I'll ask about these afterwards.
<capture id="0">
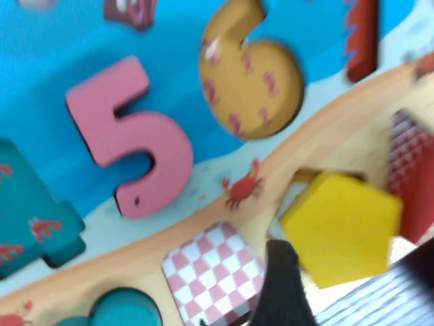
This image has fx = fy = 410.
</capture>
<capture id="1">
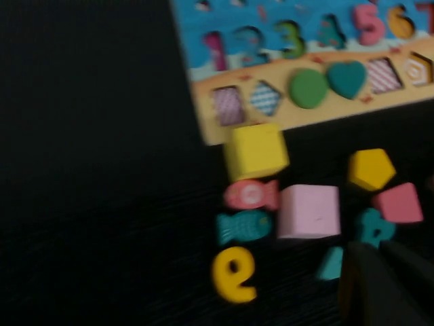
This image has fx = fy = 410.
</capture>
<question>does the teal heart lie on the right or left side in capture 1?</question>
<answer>Right</answer>
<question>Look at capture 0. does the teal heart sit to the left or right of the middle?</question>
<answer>Left</answer>
